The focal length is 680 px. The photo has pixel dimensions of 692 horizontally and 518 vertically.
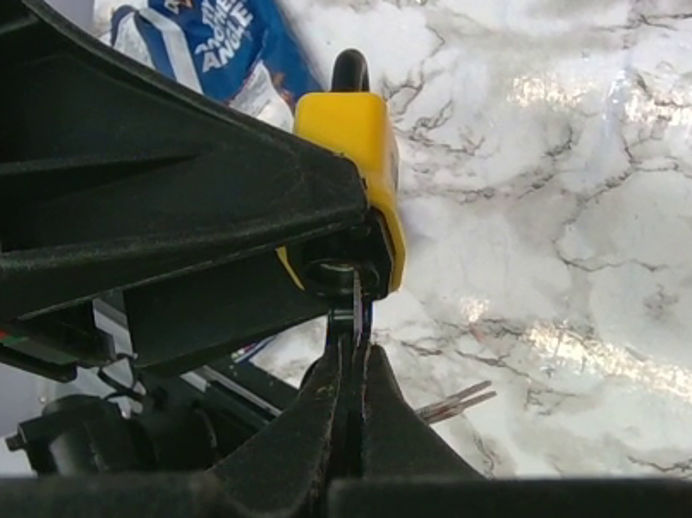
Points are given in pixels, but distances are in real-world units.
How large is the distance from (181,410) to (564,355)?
0.32 metres

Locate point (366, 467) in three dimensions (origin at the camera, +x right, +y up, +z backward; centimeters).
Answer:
(0.3, -2.6, -8.3)

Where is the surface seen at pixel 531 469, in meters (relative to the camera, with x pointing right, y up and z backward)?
(0.104, -0.118, -0.369)

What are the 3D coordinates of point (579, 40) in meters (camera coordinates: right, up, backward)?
(0.120, 0.112, -0.341)

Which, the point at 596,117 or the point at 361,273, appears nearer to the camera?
the point at 361,273

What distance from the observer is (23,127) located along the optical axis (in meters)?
0.15

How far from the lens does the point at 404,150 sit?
1.369 ft

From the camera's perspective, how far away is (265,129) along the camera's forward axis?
148mm

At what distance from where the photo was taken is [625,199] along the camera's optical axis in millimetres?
328

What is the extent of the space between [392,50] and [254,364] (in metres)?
0.25

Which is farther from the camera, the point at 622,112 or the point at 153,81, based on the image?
the point at 622,112

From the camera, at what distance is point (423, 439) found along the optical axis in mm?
92

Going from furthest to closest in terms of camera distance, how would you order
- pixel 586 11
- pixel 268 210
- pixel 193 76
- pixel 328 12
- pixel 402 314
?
pixel 193 76 > pixel 328 12 > pixel 402 314 > pixel 586 11 > pixel 268 210

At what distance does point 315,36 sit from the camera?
0.46 meters

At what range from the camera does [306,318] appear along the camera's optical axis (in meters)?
0.19

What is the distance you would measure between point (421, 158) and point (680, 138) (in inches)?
5.91

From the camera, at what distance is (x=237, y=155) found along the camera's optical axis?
147mm

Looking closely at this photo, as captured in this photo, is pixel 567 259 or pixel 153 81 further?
pixel 567 259

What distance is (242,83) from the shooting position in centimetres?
48.8

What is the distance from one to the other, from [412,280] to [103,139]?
0.28m

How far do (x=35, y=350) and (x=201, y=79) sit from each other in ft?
1.22

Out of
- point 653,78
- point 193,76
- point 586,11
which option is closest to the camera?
point 653,78

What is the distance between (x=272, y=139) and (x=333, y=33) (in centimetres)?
32.9
